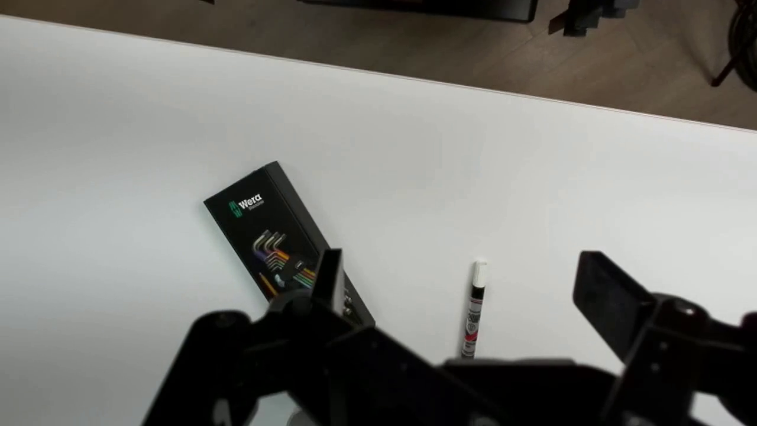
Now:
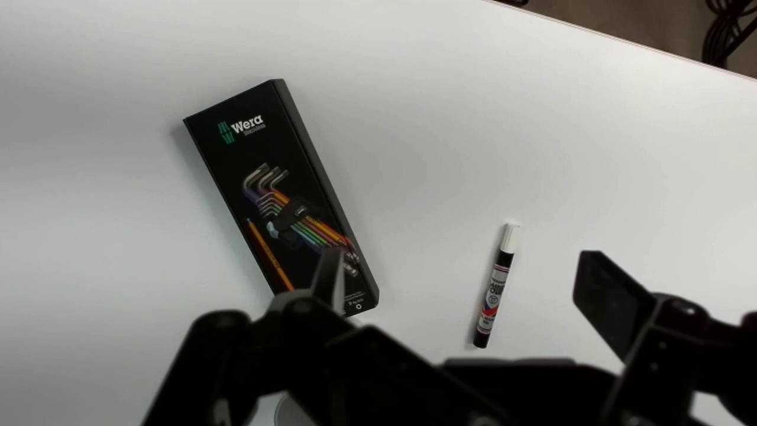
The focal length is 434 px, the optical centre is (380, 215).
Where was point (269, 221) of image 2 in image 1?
[276, 274]
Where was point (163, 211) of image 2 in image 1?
[199, 268]
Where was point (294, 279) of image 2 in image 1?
hidden
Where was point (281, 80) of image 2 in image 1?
[275, 163]
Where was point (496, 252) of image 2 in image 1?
[470, 287]
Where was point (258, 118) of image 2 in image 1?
[257, 196]
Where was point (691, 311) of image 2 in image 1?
on the gripper
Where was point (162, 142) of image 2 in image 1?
[193, 216]
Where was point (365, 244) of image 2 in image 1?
[358, 286]
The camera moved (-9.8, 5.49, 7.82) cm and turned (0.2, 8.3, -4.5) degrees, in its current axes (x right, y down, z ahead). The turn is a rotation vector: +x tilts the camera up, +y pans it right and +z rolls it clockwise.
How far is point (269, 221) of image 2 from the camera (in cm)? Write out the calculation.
In image 1: (276, 274)
Lens distortion: small
Without the rotation = (276, 274) rotated by (-0.2, -8.3, 4.5) degrees = (202, 267)
Parallax in x = 202 - 269 = -67 px
Pixels from centre = 202 - 380 = -178 px
Depth = (focal length * move right - pixels from centre * move ahead) / parallax = (434 * (-9.8) - (-178) * 7.82) / (-67) = (-4253.2 - (-1391.96)) / (-67) = -2861.24 / (-67) = 42.7 cm
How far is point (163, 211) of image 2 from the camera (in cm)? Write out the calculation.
In image 1: (199, 268)
Lens distortion: small
Without the rotation = (199, 268) rotated by (-0.2, -8.3, 4.5) degrees = (116, 256)
Parallax in x = 116 - 163 = -47 px
Pixels from centre = 116 - 380 = -264 px
Depth = (focal length * move right - pixels from centre * move ahead) / parallax = (434 * (-9.8) - (-264) * 7.82) / (-47) = (-4253.2 - (-2064.48)) / (-47) = -2188.72 / (-47) = 46.6 cm
